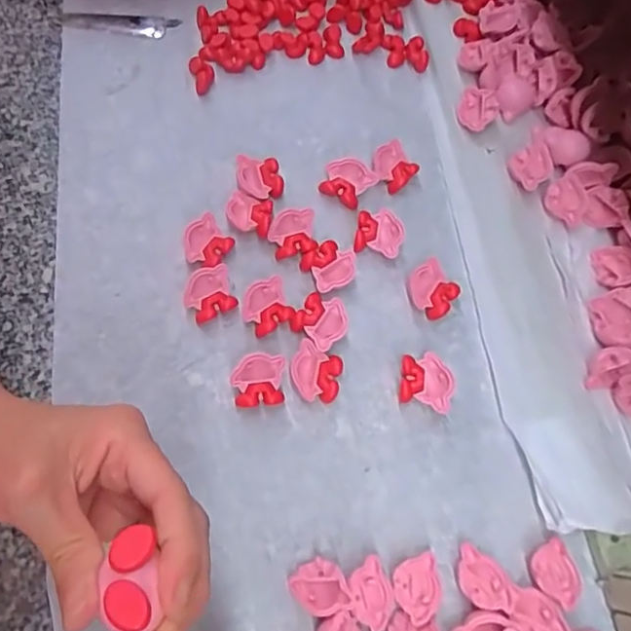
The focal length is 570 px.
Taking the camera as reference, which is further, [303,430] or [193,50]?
[193,50]

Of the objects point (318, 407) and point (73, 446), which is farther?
point (318, 407)

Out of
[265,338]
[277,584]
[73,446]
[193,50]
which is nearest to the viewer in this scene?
[73,446]

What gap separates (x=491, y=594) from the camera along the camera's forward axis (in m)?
0.379

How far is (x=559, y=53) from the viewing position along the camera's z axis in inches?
18.47

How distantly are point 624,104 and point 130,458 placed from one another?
43.4 cm

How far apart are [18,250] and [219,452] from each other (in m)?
0.198

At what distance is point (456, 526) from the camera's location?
39.9cm

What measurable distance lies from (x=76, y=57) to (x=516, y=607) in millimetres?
487

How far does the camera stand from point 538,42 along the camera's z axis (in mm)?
471

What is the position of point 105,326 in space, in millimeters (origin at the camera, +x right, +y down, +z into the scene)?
(-146, 8, 379)

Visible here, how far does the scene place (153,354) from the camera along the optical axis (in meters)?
0.381

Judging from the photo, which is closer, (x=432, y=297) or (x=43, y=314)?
(x=43, y=314)

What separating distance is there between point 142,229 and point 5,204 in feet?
0.343

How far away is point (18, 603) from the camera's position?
32.7cm

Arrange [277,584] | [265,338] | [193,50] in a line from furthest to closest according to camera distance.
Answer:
1. [193,50]
2. [265,338]
3. [277,584]

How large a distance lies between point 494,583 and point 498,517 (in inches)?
1.57

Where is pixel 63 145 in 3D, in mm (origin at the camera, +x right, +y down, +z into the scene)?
(-194, -130, 402)

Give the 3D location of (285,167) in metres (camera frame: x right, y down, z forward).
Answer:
(-0.026, -0.115, 0.438)

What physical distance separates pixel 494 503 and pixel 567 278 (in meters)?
0.162

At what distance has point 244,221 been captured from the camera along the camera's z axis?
0.406 m

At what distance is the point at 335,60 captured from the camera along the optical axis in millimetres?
479

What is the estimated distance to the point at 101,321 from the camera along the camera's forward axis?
378 millimetres
